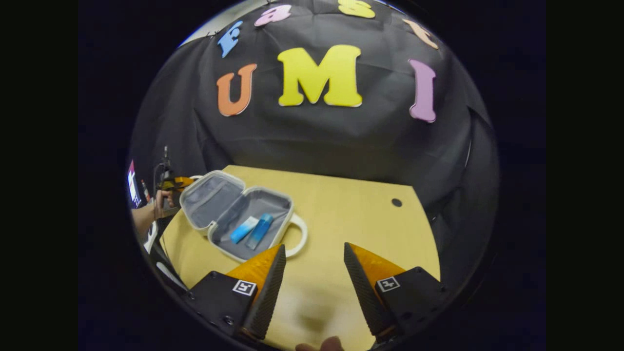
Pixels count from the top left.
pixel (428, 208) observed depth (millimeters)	812
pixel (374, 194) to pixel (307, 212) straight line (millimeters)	320
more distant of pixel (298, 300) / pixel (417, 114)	pixel (417, 114)
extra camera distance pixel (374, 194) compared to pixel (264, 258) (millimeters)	564
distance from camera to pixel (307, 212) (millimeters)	605
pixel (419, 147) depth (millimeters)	611
